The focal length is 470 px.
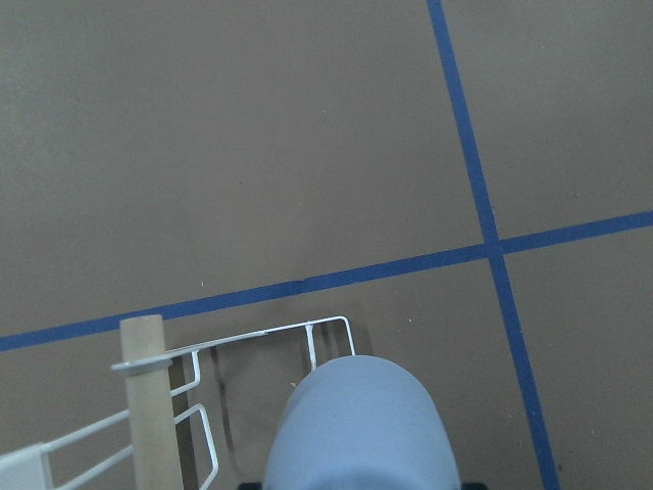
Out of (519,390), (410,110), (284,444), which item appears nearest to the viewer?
(284,444)

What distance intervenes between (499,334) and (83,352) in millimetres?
290

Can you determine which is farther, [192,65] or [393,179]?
[192,65]

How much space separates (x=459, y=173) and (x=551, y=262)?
0.086 m

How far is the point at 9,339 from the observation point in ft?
1.126

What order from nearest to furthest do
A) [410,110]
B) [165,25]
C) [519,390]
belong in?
[519,390] < [410,110] < [165,25]

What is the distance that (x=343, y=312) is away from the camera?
325 millimetres

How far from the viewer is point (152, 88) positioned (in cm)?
36.0

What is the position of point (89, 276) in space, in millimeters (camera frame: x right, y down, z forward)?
(-173, 21, 345)

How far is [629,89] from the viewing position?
0.329 metres

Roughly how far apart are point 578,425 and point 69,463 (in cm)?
34.2

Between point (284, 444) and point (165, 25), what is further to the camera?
point (165, 25)

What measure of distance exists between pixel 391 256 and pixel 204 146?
0.522 feet

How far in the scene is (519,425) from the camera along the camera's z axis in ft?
1.004

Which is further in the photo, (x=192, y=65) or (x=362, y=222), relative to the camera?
(x=192, y=65)

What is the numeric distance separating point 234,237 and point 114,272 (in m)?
0.091

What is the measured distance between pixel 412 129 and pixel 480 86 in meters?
0.057

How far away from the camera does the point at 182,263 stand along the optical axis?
34.0 centimetres

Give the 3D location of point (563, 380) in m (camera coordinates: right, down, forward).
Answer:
(0.154, 0.087, 0.308)

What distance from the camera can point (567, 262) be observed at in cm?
31.7

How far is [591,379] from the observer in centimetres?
30.6

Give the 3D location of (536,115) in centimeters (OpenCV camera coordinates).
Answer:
(14.7, -9.2, 33.2)

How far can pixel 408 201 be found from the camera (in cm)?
33.2
